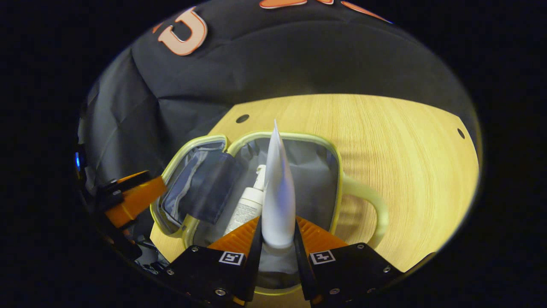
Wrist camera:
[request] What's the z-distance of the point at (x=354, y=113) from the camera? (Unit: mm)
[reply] 289 mm.
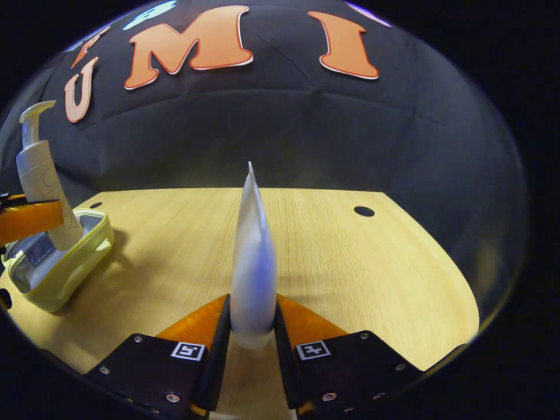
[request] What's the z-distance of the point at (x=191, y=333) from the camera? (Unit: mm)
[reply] 74 mm.
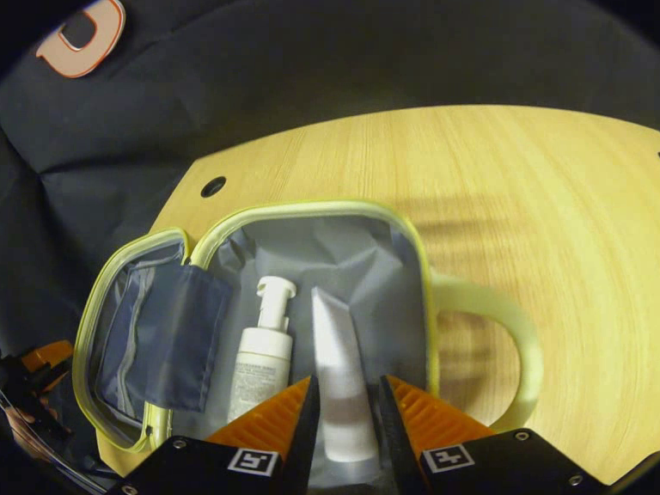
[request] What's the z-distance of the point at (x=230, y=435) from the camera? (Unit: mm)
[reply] 78 mm.
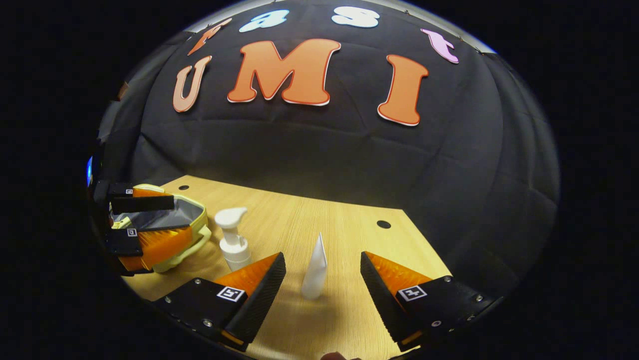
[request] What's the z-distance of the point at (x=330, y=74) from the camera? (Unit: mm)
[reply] 362 mm.
